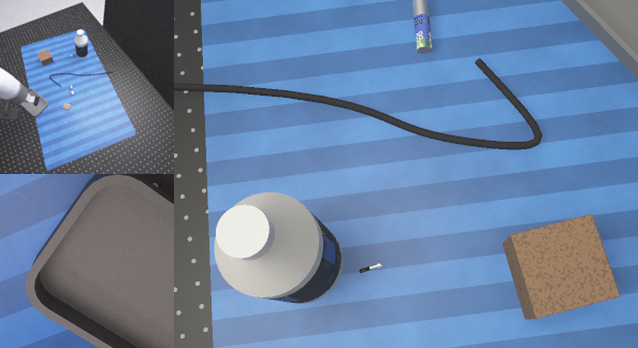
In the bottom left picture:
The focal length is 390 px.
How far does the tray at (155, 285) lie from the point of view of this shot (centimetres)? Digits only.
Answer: 22.7
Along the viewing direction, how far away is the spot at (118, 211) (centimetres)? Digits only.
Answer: 21.0
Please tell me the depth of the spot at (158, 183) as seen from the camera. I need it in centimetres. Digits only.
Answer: 20.6
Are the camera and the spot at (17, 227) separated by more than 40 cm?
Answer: No.
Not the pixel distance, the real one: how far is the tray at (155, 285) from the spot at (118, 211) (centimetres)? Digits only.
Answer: 5.0
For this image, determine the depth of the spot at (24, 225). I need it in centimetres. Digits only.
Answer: 22.0
